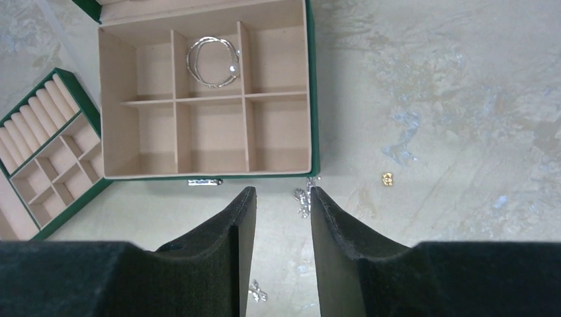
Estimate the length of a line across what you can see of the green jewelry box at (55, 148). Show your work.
Actual size ≈ 21.1 cm
Endpoints: (55, 69), (55, 229)
Size in pixels = 229 - 69 = 160 px
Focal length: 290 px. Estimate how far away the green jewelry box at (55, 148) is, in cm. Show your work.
Depth = focal length · actual size / size in pixels = 290 · 21.1 / 160 = 38.2 cm
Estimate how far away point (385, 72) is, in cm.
30.8
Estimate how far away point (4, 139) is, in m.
0.379
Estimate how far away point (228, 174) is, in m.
0.277
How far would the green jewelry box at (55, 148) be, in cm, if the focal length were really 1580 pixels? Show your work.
Depth = focal length · actual size / size in pixels = 1580 · 21.1 / 160 = 208.4 cm
